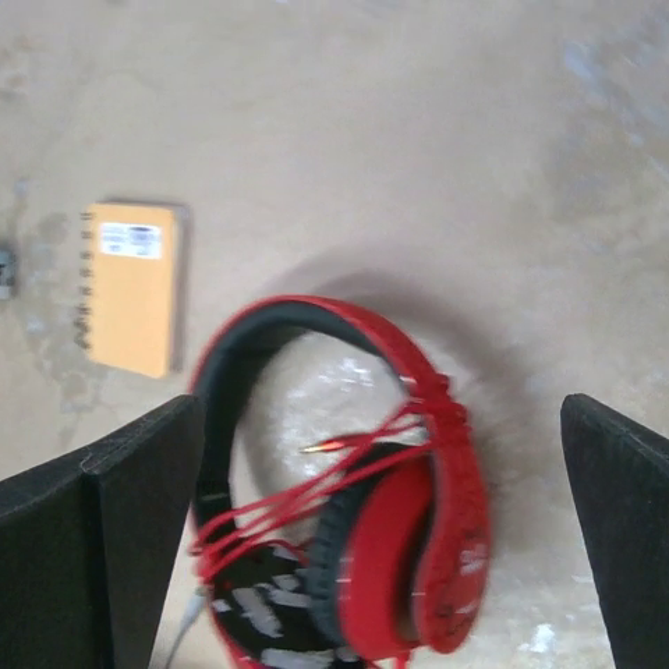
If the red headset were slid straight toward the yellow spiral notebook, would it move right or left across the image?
left
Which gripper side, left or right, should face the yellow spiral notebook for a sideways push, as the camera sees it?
left
